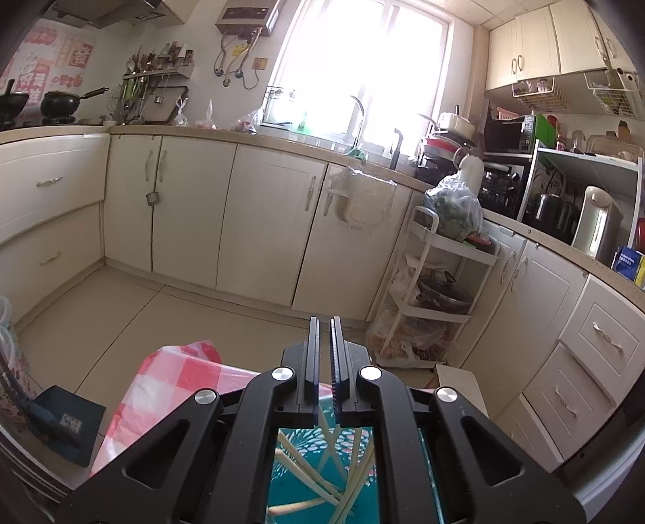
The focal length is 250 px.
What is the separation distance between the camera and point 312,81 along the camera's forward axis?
1.272 meters

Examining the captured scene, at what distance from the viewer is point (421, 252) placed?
2.785ft

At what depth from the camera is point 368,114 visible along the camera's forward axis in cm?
137.2

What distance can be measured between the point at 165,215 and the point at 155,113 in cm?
77.3

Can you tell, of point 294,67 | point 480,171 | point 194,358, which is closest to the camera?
point 194,358

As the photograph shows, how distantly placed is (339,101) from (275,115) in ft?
1.359

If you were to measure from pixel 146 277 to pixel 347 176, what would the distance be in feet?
3.637

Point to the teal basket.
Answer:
(316, 512)

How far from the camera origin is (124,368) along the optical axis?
2.004ft

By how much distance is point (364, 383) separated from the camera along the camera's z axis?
0.249 ft

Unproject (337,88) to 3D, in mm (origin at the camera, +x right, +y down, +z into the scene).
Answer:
(108, -1099, 1301)

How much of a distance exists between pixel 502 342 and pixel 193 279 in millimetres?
1374

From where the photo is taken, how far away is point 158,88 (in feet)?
3.425

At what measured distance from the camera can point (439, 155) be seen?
1137 millimetres

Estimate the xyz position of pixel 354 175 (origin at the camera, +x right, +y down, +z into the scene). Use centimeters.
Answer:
(11.7, -29.5, 81.6)

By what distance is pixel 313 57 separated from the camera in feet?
3.958

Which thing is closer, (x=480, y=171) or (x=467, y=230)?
(x=467, y=230)

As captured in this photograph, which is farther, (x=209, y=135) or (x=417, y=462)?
(x=209, y=135)
